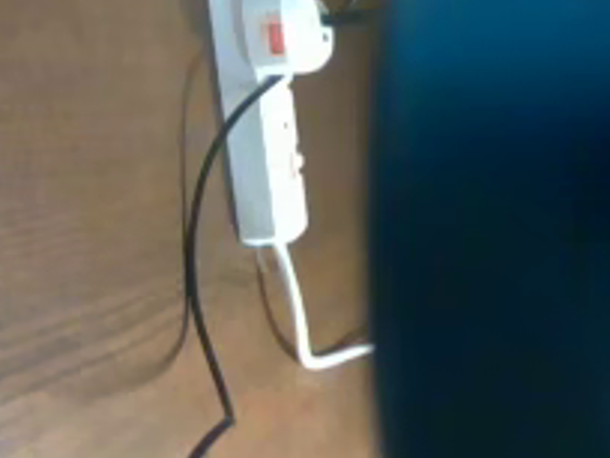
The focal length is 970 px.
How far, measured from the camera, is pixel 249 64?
0.595m

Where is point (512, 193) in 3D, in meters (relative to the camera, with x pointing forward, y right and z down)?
(0.051, 0.011, -0.002)

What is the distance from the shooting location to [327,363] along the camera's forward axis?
0.740 m

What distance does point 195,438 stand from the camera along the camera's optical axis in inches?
21.61

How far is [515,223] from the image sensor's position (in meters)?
0.051

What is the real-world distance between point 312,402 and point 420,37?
2.210 ft

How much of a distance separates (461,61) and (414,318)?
0.014m

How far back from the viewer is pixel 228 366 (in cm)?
59.1

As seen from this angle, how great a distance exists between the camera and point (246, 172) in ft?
2.001

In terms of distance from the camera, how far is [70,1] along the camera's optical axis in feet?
1.558

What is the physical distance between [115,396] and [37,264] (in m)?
0.079

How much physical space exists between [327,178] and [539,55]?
727 mm

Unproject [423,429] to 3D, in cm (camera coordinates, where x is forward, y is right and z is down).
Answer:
(5.4, 0.7, 1.1)

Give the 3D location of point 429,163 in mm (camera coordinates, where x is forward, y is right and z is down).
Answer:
(52, 7, -4)

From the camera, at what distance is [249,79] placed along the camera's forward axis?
60.1 cm

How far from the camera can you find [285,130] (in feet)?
2.070
